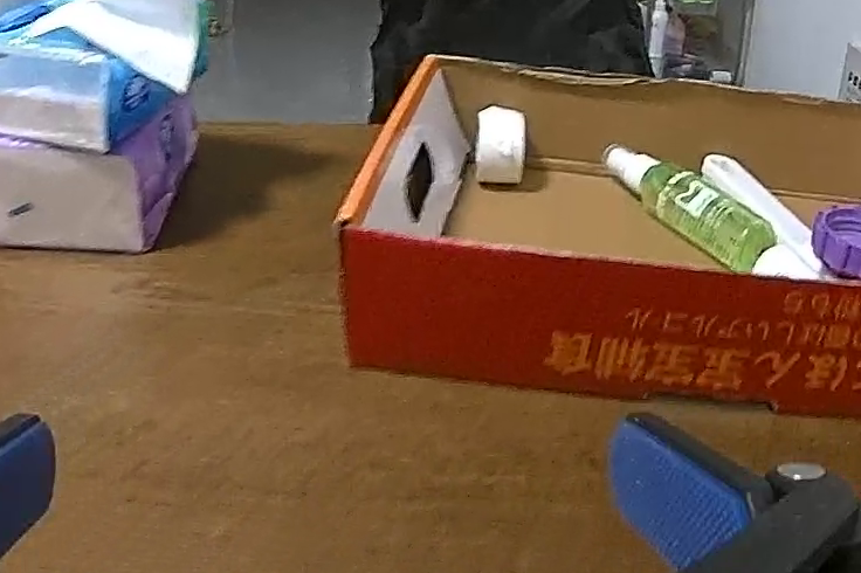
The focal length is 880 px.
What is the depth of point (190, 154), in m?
0.560
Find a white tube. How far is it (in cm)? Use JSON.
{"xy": [762, 193], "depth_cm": 46.7}
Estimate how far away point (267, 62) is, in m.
2.989
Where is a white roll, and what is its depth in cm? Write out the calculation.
Position in the image: (504, 149)
Edges: (497, 184), (505, 108)
Size in pixels = √((505 - 497)² + (184 - 108)²) = 76 px
Physical size ≈ 4.6 cm
Depth = focal length × physical size / size in pixels = 880 × 4.6 / 76 = 53.3 cm
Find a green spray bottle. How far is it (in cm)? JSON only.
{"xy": [697, 207], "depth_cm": 44.9}
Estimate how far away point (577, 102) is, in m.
0.529
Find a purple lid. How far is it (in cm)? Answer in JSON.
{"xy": [858, 242], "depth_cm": 36.0}
